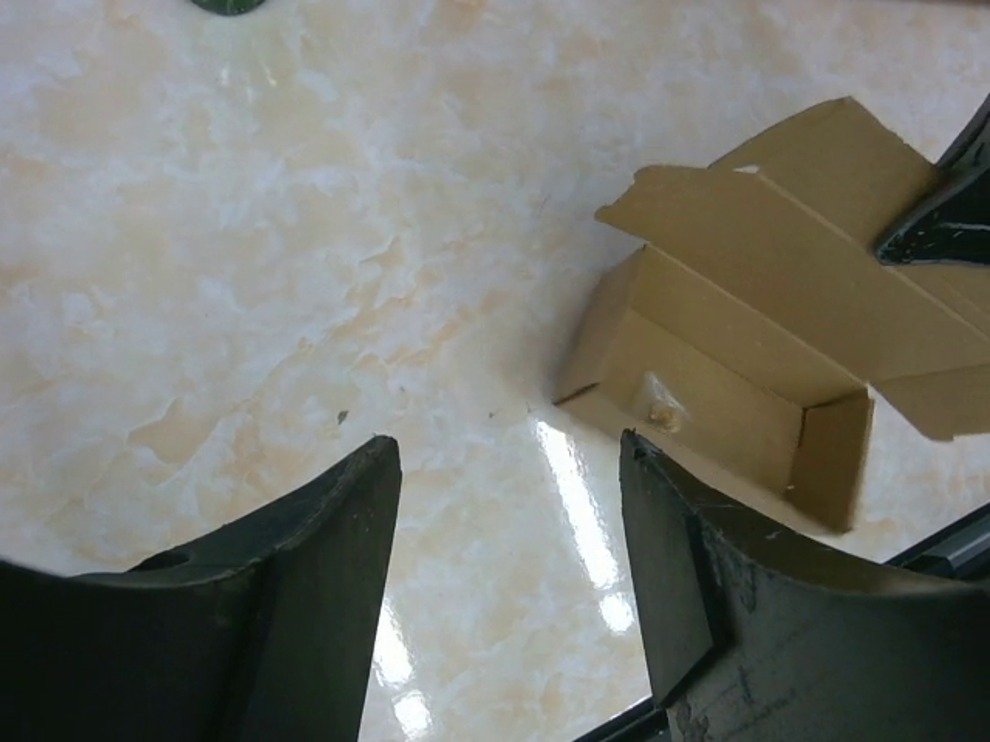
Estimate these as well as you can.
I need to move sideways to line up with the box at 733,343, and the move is 14 cm right.
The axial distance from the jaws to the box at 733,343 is 18 cm.
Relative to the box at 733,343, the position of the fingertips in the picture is lower.
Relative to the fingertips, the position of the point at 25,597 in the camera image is lower.
